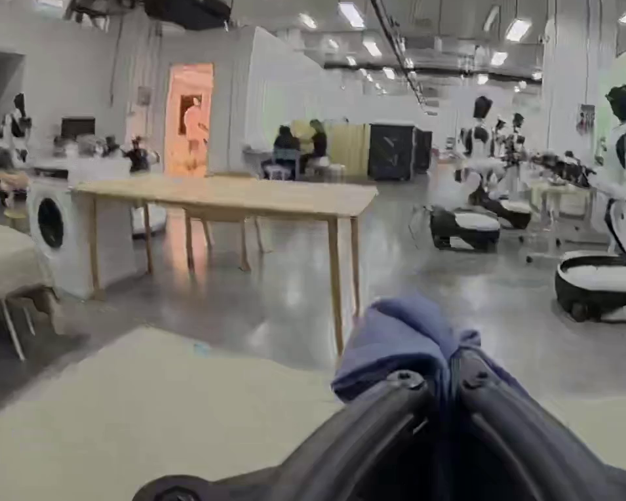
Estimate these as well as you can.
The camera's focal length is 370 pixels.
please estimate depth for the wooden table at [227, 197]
about 1.8 m

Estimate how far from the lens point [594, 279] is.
about 1.8 m

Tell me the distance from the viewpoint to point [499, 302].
about 2.3 m

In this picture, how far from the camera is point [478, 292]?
about 2.5 m

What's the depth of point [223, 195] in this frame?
about 1.9 m

